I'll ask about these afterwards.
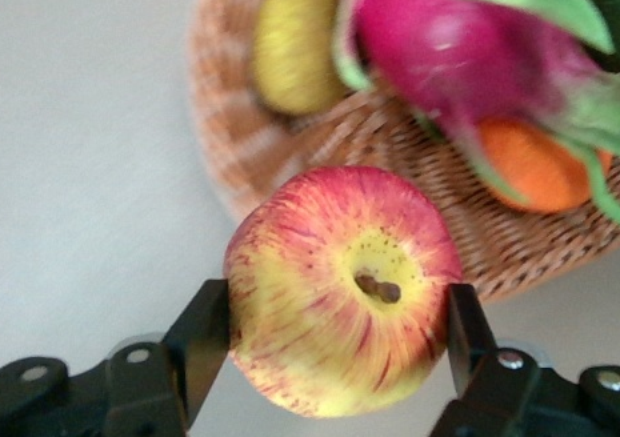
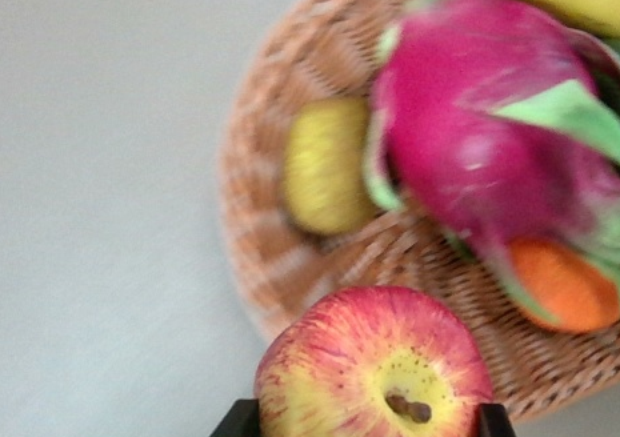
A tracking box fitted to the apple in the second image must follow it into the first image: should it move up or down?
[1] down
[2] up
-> [2]
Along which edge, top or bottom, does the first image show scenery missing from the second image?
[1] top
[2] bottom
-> [2]
